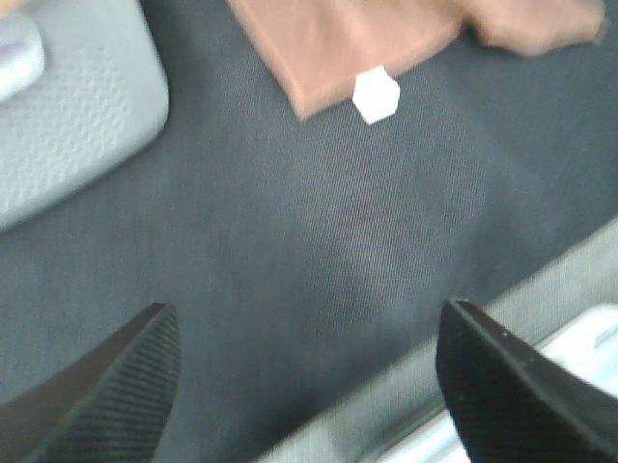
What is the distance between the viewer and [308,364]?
0.326 metres

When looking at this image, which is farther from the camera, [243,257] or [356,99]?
[356,99]

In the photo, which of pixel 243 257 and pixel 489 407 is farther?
pixel 243 257

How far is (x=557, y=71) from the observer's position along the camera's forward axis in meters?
0.419

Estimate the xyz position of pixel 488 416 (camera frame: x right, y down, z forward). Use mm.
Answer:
(35, 40, 94)

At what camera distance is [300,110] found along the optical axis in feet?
1.304

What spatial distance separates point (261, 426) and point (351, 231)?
0.148m

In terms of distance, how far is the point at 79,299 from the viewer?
34.0 centimetres

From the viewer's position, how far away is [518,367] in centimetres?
8.6

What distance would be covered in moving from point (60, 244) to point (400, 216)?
0.837 feet

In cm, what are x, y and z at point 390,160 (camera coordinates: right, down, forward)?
(6.7, -4.0, 38.4)

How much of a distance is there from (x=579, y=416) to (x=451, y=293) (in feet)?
0.934

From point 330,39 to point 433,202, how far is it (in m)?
0.173

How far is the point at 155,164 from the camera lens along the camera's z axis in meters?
0.380

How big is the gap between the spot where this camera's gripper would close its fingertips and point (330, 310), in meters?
0.223

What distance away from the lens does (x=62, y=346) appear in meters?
0.328

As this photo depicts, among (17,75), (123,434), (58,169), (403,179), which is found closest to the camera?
(123,434)

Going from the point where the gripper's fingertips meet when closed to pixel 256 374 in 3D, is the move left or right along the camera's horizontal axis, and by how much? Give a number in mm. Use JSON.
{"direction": "left", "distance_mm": 34}

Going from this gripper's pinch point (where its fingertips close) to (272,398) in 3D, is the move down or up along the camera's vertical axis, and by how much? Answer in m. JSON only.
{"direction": "down", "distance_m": 0.093}

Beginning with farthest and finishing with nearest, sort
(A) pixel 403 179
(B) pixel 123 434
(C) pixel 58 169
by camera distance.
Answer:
1. (A) pixel 403 179
2. (C) pixel 58 169
3. (B) pixel 123 434

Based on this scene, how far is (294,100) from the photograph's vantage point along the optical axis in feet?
1.312

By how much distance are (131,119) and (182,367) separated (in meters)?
0.177

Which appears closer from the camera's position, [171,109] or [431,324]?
[431,324]

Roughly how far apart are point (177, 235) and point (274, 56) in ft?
0.586

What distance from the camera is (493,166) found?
1.260 feet

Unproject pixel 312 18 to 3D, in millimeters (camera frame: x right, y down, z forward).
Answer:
(5, -173, 433)

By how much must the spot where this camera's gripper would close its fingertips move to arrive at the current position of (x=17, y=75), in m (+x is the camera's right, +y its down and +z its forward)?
(-0.150, -0.102, 0.129)
